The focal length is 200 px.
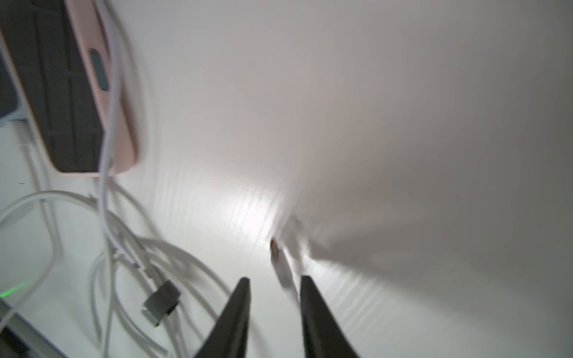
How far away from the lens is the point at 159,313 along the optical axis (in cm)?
11.9

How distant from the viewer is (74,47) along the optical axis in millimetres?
114

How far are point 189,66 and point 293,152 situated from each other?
0.226 feet

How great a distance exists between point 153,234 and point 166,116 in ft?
0.26

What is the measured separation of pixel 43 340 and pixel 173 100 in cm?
37.7

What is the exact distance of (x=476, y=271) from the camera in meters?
0.09

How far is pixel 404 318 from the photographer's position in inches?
4.03

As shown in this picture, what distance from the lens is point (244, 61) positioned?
97 mm

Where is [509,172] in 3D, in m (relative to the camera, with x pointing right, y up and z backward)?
(0.089, 0.001, -0.077)

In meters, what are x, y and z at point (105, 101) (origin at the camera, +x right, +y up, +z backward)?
(-0.098, 0.040, -0.115)

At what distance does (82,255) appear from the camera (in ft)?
0.59

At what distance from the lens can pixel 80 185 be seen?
158mm

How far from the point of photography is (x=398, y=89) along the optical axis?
0.265 ft

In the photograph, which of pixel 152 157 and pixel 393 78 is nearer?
pixel 393 78

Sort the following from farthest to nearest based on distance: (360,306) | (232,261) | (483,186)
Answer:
(232,261)
(360,306)
(483,186)

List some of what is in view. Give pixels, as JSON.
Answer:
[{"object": "charging cable", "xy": [283, 272]}]

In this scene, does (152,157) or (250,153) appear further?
(152,157)

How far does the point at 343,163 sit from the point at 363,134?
0.048 ft
